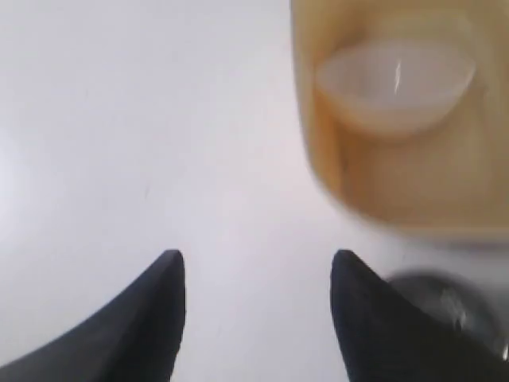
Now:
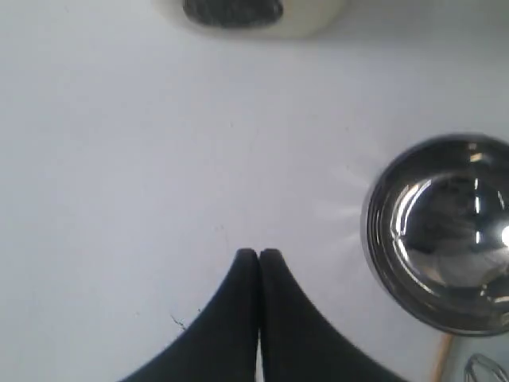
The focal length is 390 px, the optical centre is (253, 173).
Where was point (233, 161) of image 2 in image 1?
[384, 256]
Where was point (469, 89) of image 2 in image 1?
out of view
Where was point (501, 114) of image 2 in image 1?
out of view
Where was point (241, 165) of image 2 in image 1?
[393, 260]
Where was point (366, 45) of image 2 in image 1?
out of view
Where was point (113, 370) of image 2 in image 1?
out of view
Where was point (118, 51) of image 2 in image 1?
[277, 145]
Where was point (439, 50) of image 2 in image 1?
out of view
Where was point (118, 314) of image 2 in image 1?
out of view
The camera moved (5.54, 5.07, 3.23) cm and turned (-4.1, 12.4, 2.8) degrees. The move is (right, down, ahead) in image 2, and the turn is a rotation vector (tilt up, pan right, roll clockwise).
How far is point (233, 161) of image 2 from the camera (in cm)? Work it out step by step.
Match in image 1: (384, 256)
Lens distortion: small
Without the rotation = (384, 256) rotated by (4.1, -12.4, -2.8) degrees = (297, 220)
Disparity in x = 297 − 233 = 64 px
Pixels from centre = 297 − 253 = 44 px
Depth = (focal length × move right − pixels from centre × move ahead) / disparity = (390 × 5.54 − 44 × 3.23) / 64 = (2160.6 − 142.12) / 64 = 2018.48 / 64 = 31.5 cm
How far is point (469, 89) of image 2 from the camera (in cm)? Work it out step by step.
Match in image 1: out of view, so can't triangulate
Depth ≈ 33.3 cm
